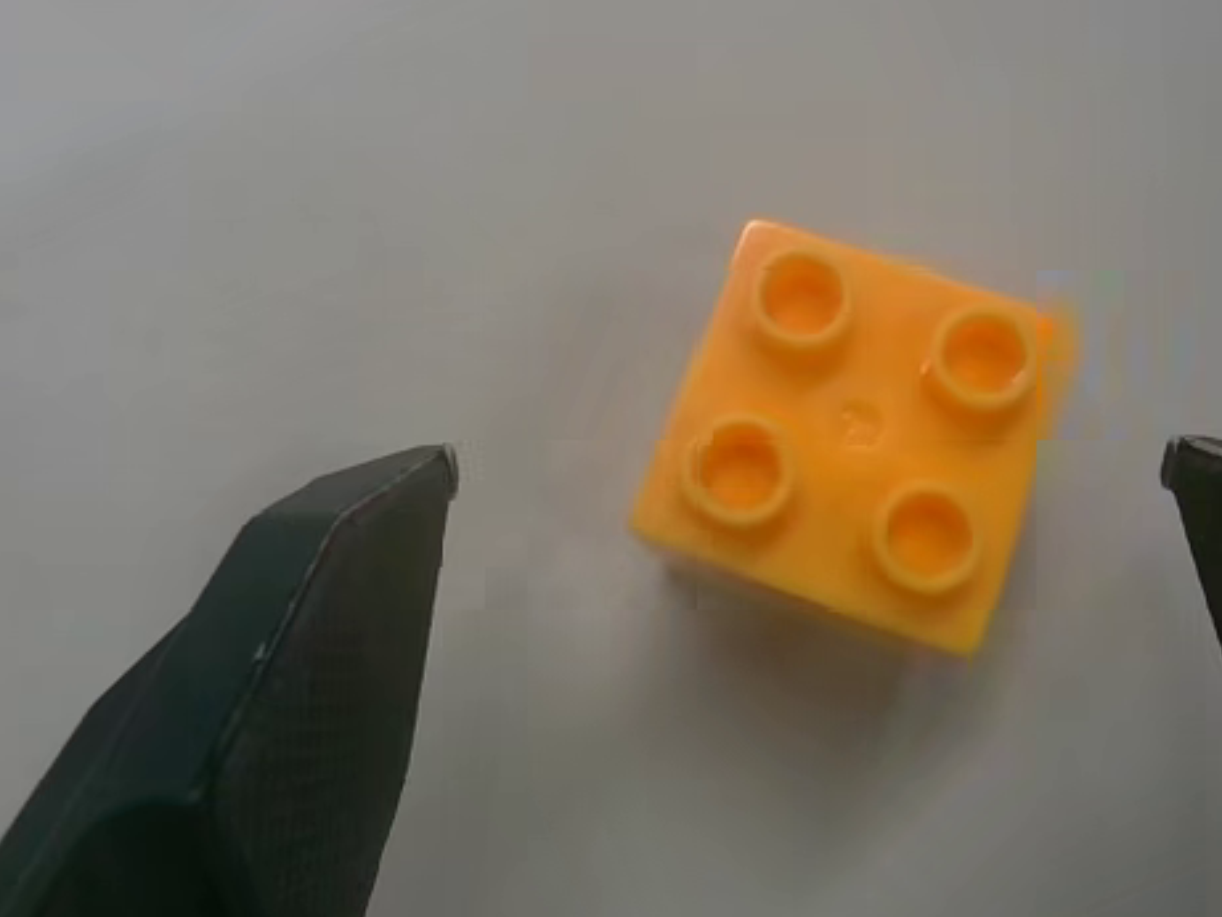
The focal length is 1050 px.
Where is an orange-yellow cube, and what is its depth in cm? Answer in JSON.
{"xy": [846, 449], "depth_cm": 9.8}
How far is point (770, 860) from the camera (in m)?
0.110
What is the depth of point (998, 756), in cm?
10.8
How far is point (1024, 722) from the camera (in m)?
0.108
